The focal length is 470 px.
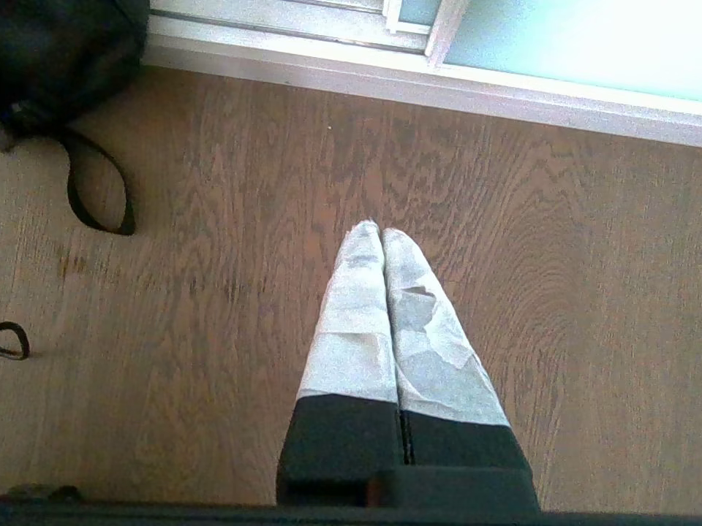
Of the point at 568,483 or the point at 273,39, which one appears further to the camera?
the point at 568,483

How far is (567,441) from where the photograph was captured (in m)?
0.598

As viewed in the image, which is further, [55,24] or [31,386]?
[31,386]

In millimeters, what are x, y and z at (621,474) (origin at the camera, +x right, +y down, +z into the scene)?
(344, 269, 599)

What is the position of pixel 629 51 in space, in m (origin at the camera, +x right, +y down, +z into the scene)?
(0.263, -0.200, 0.448)

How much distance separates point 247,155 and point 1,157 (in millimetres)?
316

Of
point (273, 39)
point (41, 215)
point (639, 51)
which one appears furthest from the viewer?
point (41, 215)

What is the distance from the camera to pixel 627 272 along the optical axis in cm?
61.3

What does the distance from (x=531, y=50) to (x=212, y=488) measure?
0.606m

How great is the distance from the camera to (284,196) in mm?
593

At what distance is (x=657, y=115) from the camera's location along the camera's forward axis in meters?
0.563

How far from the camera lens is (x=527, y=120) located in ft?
1.998

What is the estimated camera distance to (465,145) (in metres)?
0.607

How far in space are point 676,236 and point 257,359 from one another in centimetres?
56.4

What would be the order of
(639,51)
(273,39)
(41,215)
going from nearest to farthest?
(639,51), (273,39), (41,215)

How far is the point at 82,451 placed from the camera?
56.4 centimetres

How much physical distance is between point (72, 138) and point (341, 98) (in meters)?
0.348

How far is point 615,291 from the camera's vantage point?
61.1 cm

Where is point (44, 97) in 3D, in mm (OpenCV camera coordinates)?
(-360, -195, 535)

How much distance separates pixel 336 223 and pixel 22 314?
0.410 metres

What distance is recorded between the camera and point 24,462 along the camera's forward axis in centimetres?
56.0

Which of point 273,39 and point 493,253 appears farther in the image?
point 493,253

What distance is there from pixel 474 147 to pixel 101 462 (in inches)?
24.13
